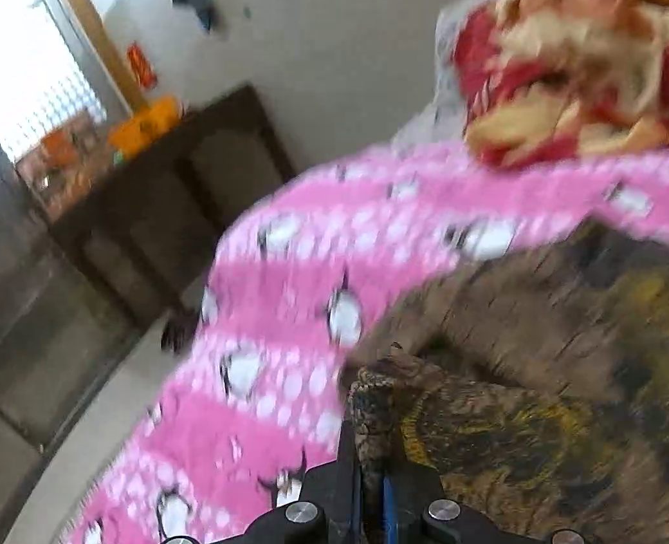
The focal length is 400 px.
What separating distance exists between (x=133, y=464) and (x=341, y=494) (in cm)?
31.1

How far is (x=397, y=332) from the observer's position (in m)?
0.23

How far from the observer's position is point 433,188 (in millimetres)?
330

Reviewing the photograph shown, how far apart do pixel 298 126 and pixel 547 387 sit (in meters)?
1.56

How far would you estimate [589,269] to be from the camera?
189mm

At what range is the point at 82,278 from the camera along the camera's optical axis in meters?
1.75

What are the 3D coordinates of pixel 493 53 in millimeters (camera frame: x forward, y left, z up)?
(496, -228, 338)

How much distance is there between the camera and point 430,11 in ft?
3.16

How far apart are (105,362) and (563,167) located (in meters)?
2.19

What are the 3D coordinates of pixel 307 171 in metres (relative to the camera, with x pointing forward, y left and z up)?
(1.704, 0.120, 0.444)

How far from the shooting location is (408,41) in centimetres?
107.1

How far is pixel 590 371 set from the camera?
164 mm

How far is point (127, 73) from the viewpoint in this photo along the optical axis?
71.35 inches

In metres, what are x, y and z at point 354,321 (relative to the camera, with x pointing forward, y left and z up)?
(0.270, -0.014, -0.034)

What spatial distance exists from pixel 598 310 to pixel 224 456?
10.73 inches

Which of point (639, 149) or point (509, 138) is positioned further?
point (509, 138)

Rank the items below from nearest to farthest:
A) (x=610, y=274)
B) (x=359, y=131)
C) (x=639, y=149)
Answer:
(x=610, y=274) < (x=639, y=149) < (x=359, y=131)

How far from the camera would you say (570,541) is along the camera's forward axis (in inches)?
2.08

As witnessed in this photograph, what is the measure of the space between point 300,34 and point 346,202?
120.5cm

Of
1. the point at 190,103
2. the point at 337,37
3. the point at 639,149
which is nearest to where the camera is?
the point at 639,149

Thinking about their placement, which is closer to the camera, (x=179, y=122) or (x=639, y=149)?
(x=639, y=149)

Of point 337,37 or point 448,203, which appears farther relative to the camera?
point 337,37

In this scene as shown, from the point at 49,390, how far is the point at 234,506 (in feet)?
6.66
